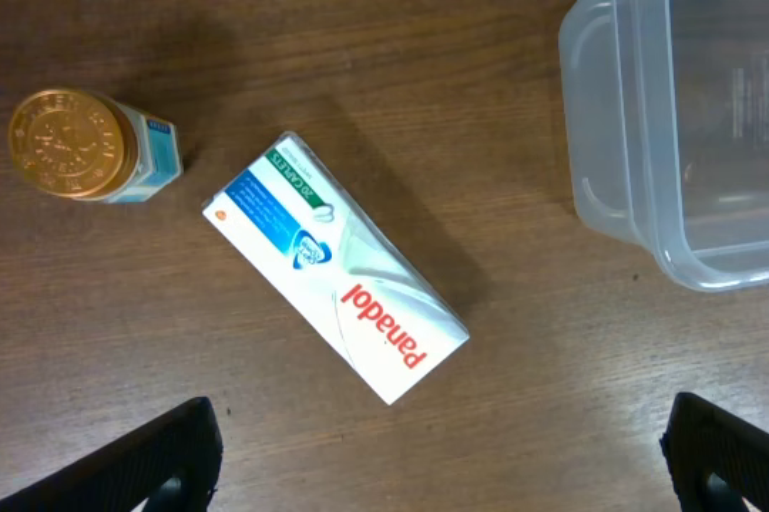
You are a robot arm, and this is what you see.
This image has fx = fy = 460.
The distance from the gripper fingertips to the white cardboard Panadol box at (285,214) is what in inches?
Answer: The fingertips are 5.2 in from the white cardboard Panadol box at (285,214).
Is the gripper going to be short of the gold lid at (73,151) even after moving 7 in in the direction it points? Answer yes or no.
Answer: No.
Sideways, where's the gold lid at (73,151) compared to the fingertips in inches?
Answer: 5.3 in left.
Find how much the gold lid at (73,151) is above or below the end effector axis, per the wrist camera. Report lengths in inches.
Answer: Approximately 1.3 in up.
